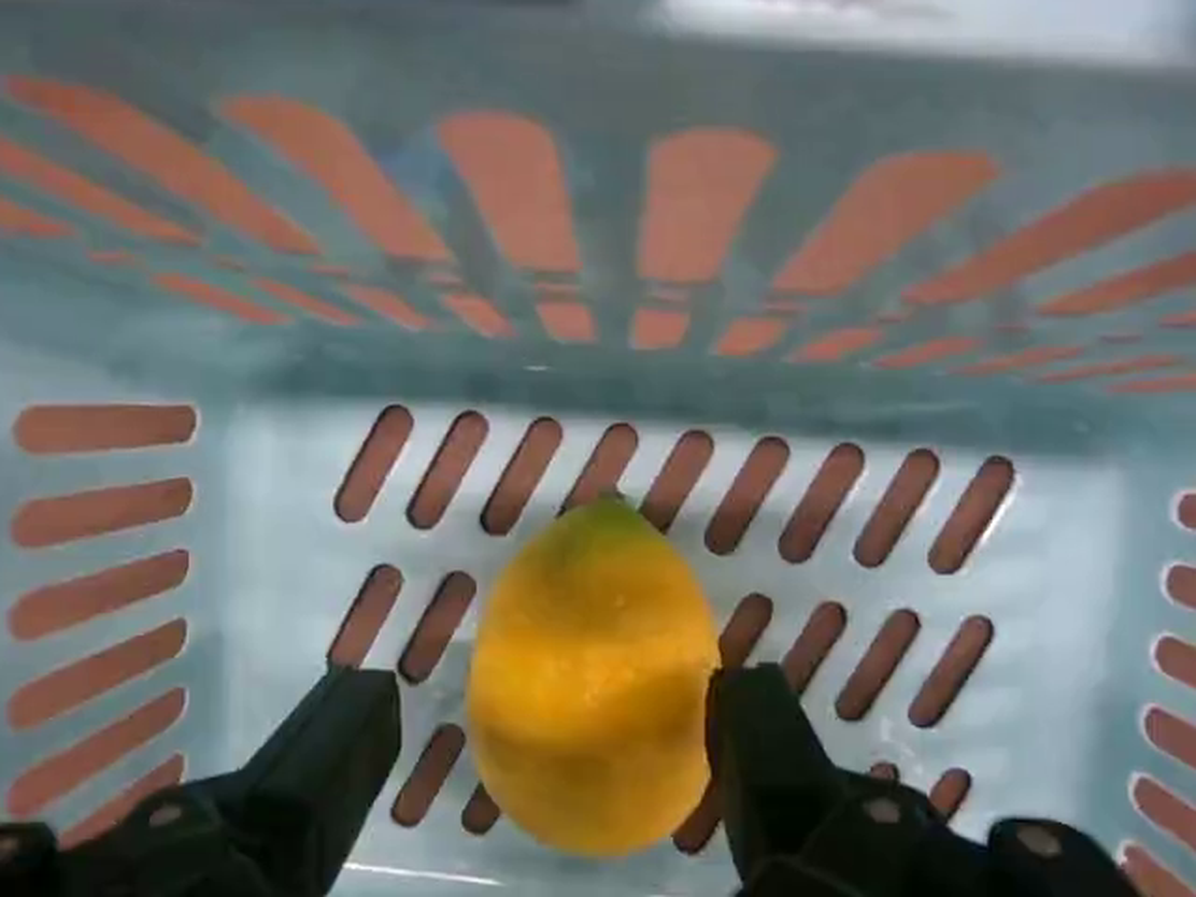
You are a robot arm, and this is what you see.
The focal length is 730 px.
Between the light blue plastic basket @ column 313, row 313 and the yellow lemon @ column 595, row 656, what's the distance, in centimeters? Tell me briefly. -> Around 10.2 cm, point to point.
